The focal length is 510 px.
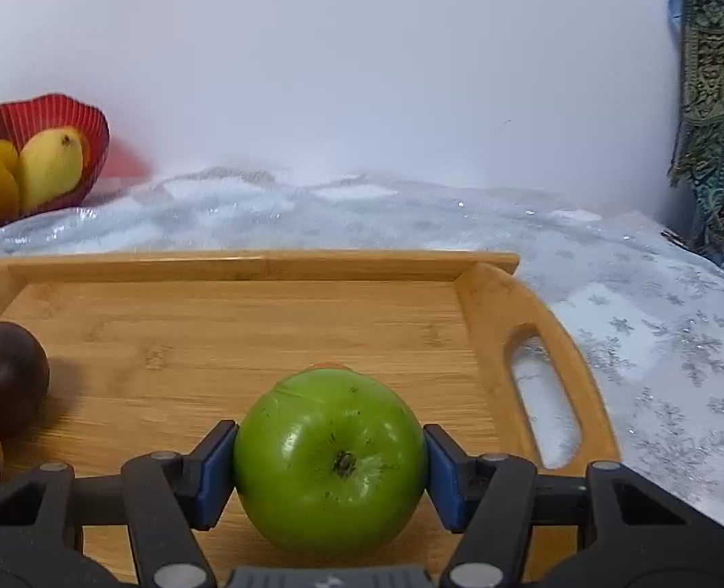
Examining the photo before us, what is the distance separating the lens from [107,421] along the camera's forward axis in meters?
0.211

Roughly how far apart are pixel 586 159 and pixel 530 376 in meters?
0.469

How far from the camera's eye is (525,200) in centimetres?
54.1

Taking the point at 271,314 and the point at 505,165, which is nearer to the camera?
the point at 271,314

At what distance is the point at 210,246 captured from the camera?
0.386 m

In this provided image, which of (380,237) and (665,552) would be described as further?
(380,237)

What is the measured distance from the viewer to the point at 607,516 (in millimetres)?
69

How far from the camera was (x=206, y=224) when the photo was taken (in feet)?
1.402

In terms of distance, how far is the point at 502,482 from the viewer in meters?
0.086

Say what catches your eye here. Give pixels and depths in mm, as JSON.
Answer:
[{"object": "wooden tray", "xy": [174, 312], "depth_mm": 285}, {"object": "green apple", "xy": [330, 461], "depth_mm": 110}, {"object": "shiny cloth", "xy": [678, 352], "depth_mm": 281}, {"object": "red bowl", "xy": [92, 128], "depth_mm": 508}]

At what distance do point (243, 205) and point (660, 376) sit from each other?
0.384 metres

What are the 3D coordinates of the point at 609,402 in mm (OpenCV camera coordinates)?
(131, 56, 241)

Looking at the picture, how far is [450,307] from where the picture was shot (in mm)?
295

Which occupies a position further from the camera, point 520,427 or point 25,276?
point 25,276

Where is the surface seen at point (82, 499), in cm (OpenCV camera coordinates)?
(-5.2, 3.9, 7.9)

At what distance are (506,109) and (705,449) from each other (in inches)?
18.91

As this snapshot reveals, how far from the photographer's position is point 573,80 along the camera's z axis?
554mm

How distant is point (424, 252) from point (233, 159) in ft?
1.304
